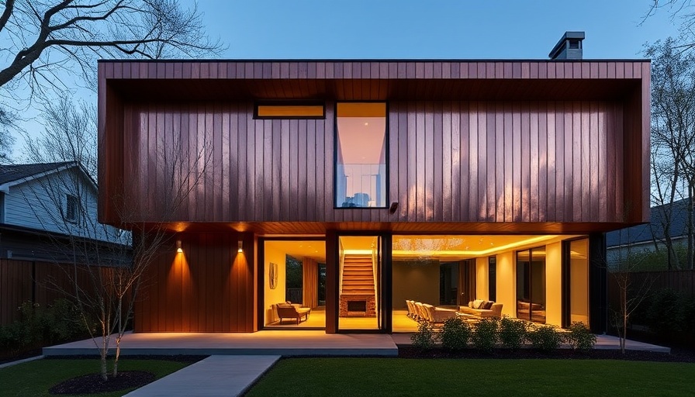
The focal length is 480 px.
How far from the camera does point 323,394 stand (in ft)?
20.6

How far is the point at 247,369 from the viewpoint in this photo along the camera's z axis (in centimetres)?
782

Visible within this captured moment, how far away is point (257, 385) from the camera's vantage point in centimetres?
674

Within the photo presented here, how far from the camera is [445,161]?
33.8ft

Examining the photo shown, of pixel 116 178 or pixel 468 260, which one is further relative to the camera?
pixel 468 260

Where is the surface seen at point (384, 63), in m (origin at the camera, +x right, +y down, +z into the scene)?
(0.75, -2.74, 9.82)

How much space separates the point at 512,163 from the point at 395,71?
3.18 metres

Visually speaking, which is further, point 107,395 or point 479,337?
point 479,337

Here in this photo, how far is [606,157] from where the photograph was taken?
10367 millimetres

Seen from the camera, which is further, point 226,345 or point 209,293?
point 209,293

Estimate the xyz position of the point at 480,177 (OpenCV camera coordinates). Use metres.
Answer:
(2.84, -0.46, 10.30)

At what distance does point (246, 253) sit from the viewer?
1225cm

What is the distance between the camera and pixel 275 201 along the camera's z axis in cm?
1029

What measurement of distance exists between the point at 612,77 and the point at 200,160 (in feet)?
28.3

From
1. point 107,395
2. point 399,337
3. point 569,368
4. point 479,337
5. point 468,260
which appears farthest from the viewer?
point 468,260

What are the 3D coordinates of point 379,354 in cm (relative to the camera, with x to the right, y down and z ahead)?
(62, 301, 928)

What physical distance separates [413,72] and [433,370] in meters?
5.67

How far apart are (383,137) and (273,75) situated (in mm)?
2659

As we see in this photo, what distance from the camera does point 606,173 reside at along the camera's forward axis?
33.9 feet

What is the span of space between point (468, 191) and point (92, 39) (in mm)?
11392

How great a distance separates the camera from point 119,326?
24.0 ft

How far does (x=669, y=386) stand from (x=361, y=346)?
5119mm

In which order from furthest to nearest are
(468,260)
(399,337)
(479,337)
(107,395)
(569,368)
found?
(468,260) → (399,337) → (479,337) → (569,368) → (107,395)
